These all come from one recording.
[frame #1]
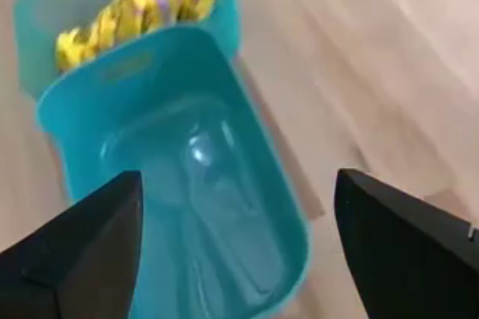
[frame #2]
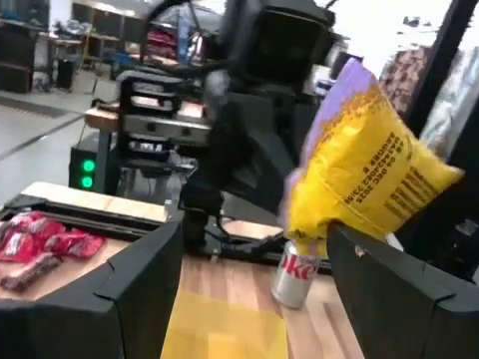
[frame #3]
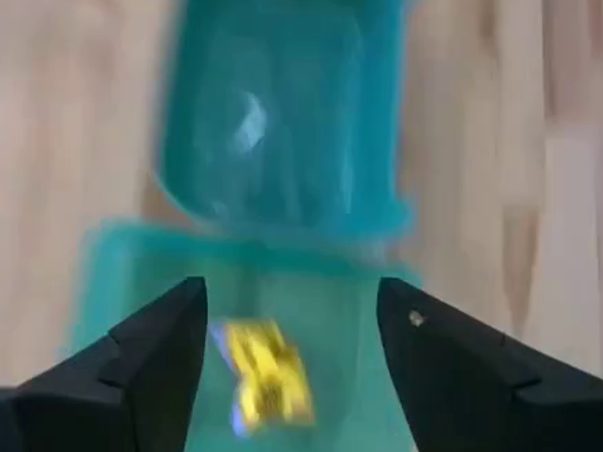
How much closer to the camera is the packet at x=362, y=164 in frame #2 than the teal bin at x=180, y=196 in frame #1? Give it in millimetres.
260

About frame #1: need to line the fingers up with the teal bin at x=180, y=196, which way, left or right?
left

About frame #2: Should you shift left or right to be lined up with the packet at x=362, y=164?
right

